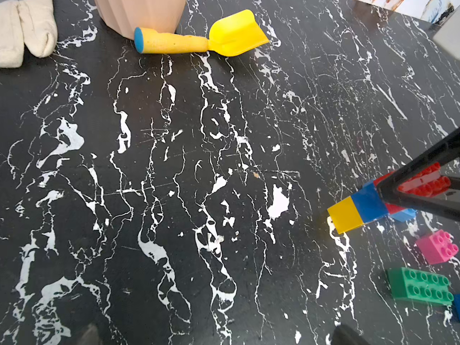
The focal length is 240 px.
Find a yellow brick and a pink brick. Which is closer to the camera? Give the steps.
Yellow brick: at (344, 214), depth ~ 27.1 cm
Pink brick: at (435, 245), depth ~ 30.1 cm
Compare the depths: 27.1 < 30.1
Closer: yellow brick
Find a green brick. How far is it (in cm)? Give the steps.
Location: (416, 285)
Edges: (389, 282), (448, 289)
Apparent size = sqrt((448 - 389)**2 + (289 - 282)**2) = 59 px
Physical size ~ 6.9 cm
Distance = focal length * physical size / apparent size = 240 * 6.9 / 59 = 28.1 cm
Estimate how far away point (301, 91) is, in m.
0.373
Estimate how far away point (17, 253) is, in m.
0.193
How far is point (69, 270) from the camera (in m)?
0.198
